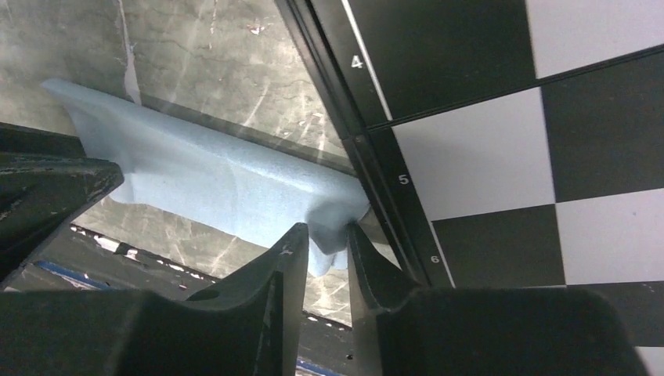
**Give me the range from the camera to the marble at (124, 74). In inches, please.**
5.3

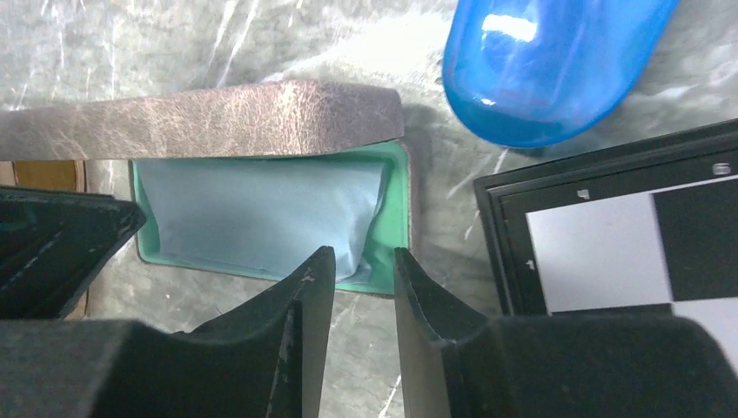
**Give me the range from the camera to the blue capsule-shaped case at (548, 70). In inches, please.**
4.2

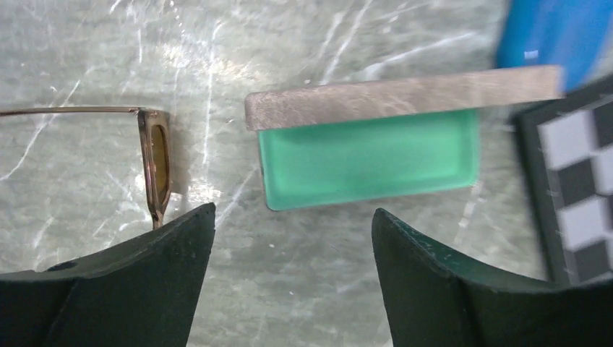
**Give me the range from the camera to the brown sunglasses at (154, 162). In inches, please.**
7.1

